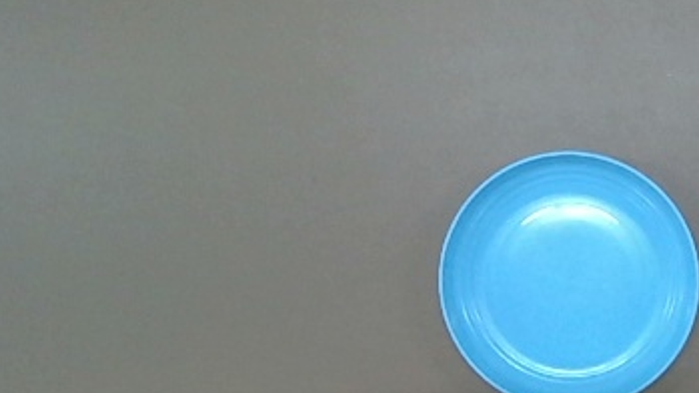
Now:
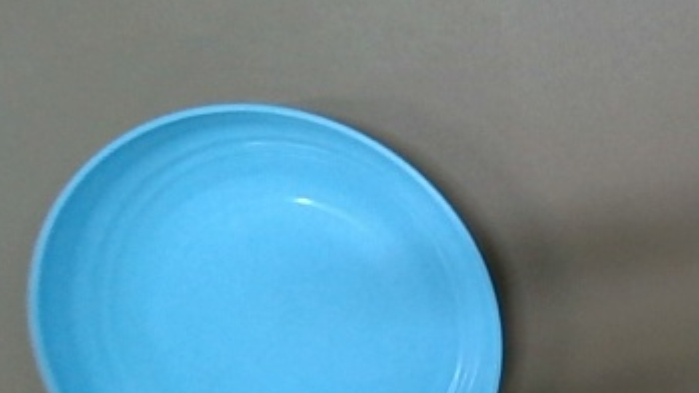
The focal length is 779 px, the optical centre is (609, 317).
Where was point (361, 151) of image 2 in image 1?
[642, 189]
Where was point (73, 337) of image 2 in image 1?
[455, 264]
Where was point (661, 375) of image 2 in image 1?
out of view
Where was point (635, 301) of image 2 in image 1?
out of view
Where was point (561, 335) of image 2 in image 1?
out of view
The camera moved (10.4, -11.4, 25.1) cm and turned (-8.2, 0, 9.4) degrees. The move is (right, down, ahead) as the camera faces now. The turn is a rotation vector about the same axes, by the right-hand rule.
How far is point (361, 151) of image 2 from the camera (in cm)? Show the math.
Same point in image 1: (642, 189)
Lens distortion: small
Corrected for the turn = (642, 189) rotated by (8.2, 0, -9.4) degrees = (612, 68)
Shift in x = 612 - 361 = 251 px
Pixels from centre = 612 - 609 = 3 px
Depth = (focal length * move right - pixels from centre * move ahead) / shift = (779 * 10.4 - 3 * 25.1) / 251 = (8101.6 - 75.3) / 251 = 8026.3 / 251 = 32.0 cm
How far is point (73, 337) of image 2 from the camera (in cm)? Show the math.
Same point in image 1: (455, 264)
Lens distortion: small
Corrected for the turn = (455, 264) rotated by (8.2, 0, -9.4) degrees = (436, 177)
Shift in x = 436 - 73 = 363 px
Pixels from centre = 436 - 609 = -173 px
Depth = (focal length * move right - pixels from centre * move ahead) / shift = (779 * 10.4 - (-173) * 25.1) / 363 = (8101.6 - (-4342.3)) / 363 = 12443.9 / 363 = 34.3 cm
